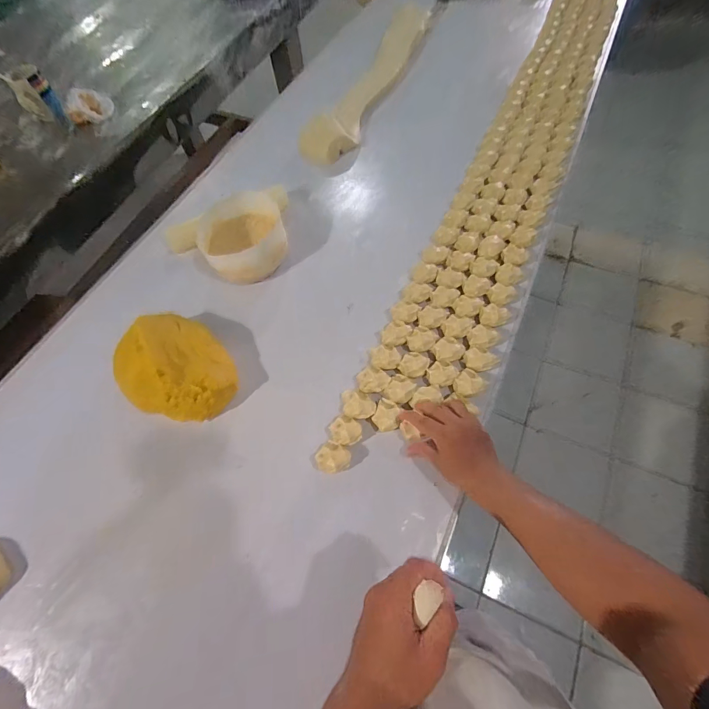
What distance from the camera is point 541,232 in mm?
768

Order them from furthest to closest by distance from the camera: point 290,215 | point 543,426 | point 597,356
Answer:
point 597,356 > point 543,426 > point 290,215

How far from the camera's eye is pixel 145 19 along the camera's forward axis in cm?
141.6

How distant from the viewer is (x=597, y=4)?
1.154m

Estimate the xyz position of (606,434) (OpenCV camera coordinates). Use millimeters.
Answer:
(951, 304, 1357)

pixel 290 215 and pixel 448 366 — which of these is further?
pixel 290 215

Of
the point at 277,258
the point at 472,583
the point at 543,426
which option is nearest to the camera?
the point at 277,258

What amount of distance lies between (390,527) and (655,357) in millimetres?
1428

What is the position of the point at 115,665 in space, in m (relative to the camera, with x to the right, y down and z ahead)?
(-0.313, 0.409, 0.467)

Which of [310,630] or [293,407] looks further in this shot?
[293,407]

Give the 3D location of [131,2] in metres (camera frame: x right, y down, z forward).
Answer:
(-0.892, -1.404, 1.505)

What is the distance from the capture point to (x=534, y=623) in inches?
42.19

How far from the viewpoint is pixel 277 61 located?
1.514 metres

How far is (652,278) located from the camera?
5.836 feet

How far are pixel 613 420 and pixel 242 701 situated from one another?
1465 millimetres

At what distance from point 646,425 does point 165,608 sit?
159.1 cm

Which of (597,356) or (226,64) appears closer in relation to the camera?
(226,64)

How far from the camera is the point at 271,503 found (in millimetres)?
547

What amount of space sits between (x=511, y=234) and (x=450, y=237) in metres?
0.126

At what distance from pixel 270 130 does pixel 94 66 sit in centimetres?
77.9

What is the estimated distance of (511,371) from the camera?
4.582ft

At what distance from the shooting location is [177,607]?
19.60 inches

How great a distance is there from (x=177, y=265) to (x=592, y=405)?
147.6 centimetres
